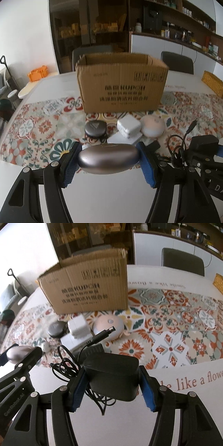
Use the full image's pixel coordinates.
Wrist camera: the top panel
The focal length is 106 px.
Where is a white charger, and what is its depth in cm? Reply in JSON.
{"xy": [129, 128], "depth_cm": 22.5}
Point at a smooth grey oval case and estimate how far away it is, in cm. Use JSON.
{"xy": [108, 159], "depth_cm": 8.8}
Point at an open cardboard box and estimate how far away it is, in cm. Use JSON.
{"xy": [122, 82], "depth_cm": 23.7}
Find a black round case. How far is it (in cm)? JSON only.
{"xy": [95, 128], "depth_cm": 24.9}
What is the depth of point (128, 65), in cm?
20.7
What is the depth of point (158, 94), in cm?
26.4
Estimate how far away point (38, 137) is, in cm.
26.3
